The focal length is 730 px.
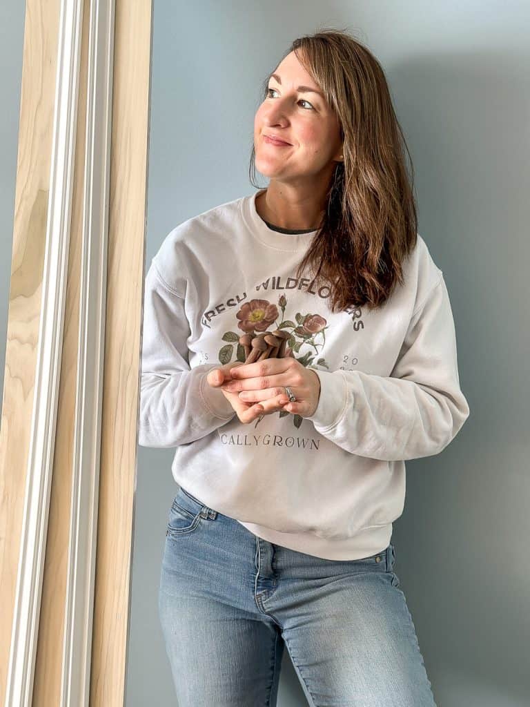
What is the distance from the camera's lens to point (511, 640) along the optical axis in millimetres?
1145

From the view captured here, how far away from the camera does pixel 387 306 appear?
41.5 inches

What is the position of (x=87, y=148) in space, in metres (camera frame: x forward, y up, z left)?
(0.83, 0.23, 0.20)

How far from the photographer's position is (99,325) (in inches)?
32.9

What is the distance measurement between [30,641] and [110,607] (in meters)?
0.09

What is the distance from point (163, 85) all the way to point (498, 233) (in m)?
0.61

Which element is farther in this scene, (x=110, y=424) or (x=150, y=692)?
(x=150, y=692)

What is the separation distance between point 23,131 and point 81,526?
0.43m

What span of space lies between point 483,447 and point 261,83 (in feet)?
2.29

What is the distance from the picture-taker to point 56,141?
80cm

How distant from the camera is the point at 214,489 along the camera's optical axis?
3.36ft

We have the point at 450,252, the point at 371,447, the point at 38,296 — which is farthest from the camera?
the point at 450,252

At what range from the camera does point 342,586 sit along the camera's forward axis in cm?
99

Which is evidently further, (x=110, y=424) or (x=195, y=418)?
(x=195, y=418)

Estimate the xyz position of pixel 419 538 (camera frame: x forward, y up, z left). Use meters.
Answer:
(1.19, -0.30, -0.25)

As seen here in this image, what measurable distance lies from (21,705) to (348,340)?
60 cm

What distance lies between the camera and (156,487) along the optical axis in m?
1.24

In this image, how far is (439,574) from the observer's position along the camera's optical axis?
1.18 m

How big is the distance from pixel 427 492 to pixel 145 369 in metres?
0.50

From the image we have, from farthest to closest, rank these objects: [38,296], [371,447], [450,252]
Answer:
1. [450,252]
2. [371,447]
3. [38,296]

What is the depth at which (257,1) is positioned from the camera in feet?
4.00

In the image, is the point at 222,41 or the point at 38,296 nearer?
the point at 38,296

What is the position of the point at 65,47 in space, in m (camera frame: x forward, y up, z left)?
(0.83, 0.35, 0.23)
